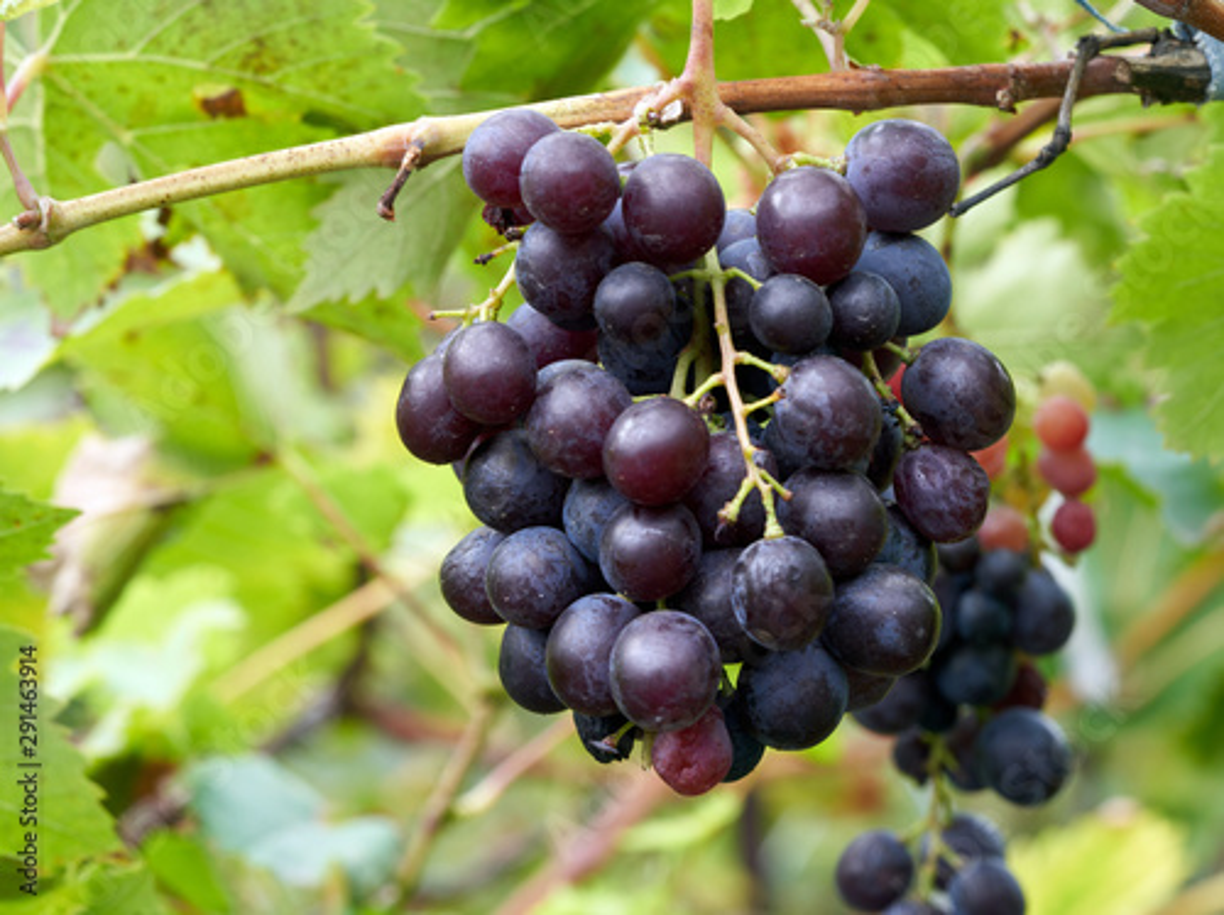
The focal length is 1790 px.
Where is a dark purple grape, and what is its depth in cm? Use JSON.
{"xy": [664, 671], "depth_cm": 28.1}
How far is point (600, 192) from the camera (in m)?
0.296
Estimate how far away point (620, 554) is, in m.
0.289
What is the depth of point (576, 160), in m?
0.294
